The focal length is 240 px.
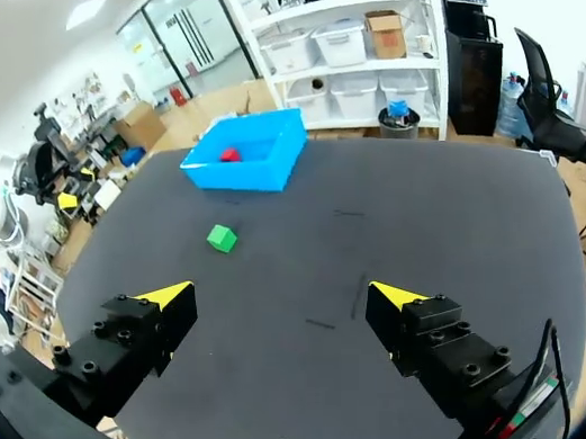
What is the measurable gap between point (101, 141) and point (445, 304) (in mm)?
4255

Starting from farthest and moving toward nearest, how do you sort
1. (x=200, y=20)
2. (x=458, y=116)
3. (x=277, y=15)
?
1. (x=200, y=20)
2. (x=458, y=116)
3. (x=277, y=15)

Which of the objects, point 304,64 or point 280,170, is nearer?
point 280,170

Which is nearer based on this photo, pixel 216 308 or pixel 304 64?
pixel 216 308

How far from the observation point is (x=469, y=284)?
0.216 metres

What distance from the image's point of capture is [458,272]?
9.06 inches

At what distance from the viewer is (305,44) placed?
43.23 inches

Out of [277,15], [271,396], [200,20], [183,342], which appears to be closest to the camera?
[271,396]

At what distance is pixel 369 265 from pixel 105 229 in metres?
0.722

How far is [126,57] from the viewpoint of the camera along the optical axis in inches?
118.02

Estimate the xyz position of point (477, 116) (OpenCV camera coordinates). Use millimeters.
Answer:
(1235, -658, 1116)

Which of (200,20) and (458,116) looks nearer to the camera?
(458,116)

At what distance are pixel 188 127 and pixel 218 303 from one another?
9.815 ft

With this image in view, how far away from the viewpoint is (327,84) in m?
1.356

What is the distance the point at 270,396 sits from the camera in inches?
8.53

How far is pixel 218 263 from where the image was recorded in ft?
1.171

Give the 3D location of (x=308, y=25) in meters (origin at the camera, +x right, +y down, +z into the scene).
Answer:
(0.120, -1.425, 1.323)

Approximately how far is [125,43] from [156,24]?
3.346ft

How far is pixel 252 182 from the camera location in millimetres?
415

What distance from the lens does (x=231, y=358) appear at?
25.9 cm

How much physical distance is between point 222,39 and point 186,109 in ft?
4.202

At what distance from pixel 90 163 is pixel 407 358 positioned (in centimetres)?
425.4

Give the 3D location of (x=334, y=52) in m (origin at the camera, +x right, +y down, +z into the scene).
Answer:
(0.232, -0.913, 1.059)
